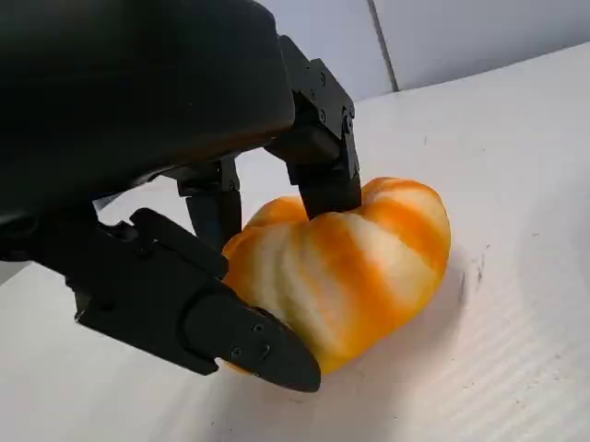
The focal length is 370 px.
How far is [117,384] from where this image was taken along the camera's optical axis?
0.194m

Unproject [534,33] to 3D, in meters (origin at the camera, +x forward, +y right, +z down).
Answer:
(0.366, 0.239, -0.194)

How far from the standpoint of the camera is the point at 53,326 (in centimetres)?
28.4

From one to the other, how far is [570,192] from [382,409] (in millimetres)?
149

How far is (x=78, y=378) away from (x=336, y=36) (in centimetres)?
42.6

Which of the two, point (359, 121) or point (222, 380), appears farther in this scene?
point (359, 121)

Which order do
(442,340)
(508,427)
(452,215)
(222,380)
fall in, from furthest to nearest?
(452,215)
(222,380)
(442,340)
(508,427)

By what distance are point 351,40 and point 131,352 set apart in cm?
40.2

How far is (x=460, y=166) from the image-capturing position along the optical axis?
251mm

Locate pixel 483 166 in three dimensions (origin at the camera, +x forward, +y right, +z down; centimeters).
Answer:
(23.9, 12.2, -3.7)

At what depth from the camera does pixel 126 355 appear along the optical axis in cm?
21.4

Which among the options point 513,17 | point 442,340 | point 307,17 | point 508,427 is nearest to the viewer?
point 508,427

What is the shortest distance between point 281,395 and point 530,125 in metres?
0.251

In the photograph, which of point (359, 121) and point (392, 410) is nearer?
point (392, 410)

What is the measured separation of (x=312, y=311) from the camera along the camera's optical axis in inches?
4.62

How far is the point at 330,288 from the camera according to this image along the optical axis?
119 millimetres

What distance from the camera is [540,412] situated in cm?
10.8

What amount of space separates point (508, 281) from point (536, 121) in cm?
17.2

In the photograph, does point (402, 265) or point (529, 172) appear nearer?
point (402, 265)

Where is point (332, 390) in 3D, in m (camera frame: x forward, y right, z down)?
(0.142, 0.013, 0.066)

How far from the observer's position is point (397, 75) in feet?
1.443

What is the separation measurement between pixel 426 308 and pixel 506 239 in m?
0.056

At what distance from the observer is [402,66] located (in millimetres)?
431
